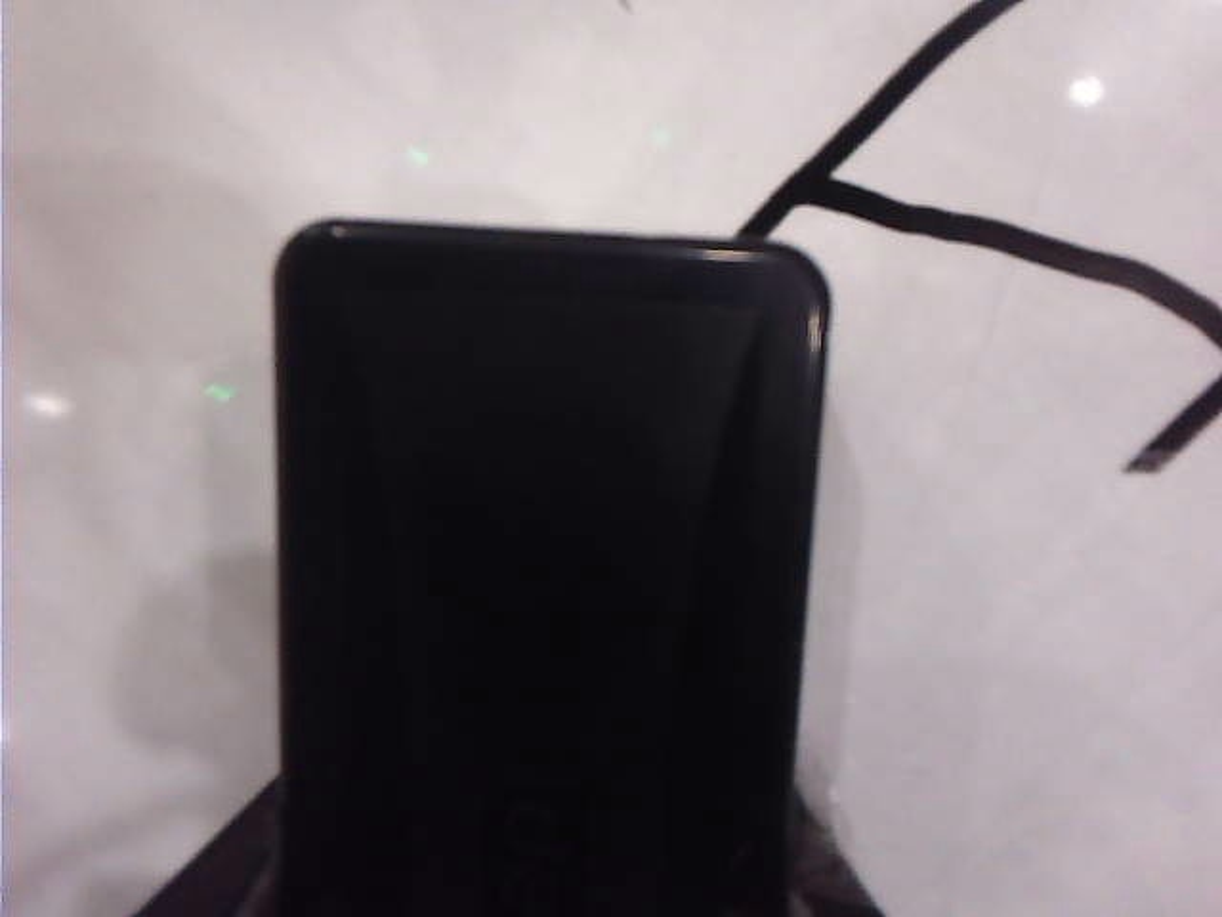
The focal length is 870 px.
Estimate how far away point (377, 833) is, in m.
0.09
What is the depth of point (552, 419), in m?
0.08
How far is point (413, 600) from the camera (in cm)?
8.3
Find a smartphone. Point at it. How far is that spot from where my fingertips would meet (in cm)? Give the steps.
Where the fingertips would meet: pixel (549, 808), depth ≈ 11.1 cm
Smartphone: pixel (548, 438), depth ≈ 8.1 cm
Forward = object depth − fingertip depth = 8.1 − 11.1 = -3.0 cm
Right of the fingertips ≈ 0.3 cm
Down from the fingertips ≈ -4.6 cm
Distance = √(forward² + right² + down²) = √((-3.0)² + 0.3² + (-4.6)²) = 5.5 cm
